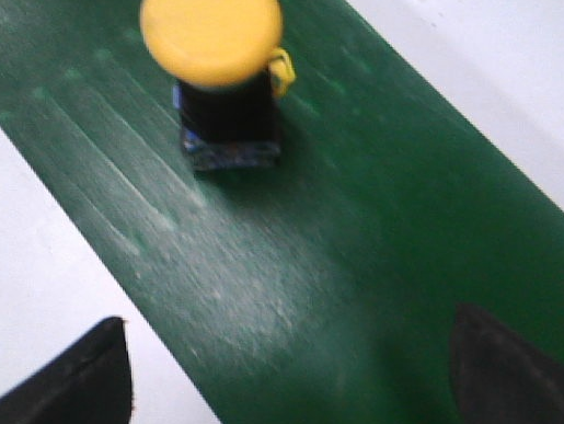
Operator: Tell me the distance between the camera and the point at 238,155.
A: 80.7 cm
B: 161.8 cm
C: 20.0 cm
D: 40.2 cm
Robot: C
Operator: Tell me the distance between the camera and the point at 15,113.
A: 101.8 cm
B: 46.7 cm
C: 21.4 cm
D: 221.9 cm
Robot: C
Operator: Tell me the distance between the camera and the point at 42,415.
A: 7.9 cm
B: 3.7 cm
C: 1.7 cm
D: 0.8 cm
Robot: A
Operator: Tell me the distance between the camera and the point at 231,203.
A: 20.7 cm
B: 10.1 cm
Robot: A
Operator: Tell me the distance between the camera and the point at 327,78.
A: 22.4 cm
B: 37.1 cm
C: 61.5 cm
Robot: A
Operator: Tell me the distance between the camera and the point at 99,353.
A: 16.8 cm
B: 9.8 cm
Robot: B
